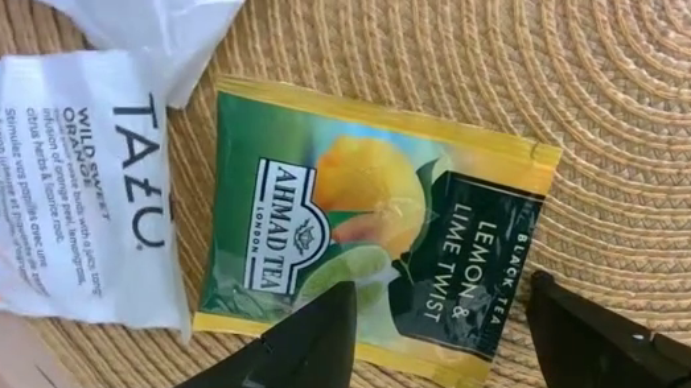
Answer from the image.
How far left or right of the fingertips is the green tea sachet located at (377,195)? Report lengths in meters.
0.02 left

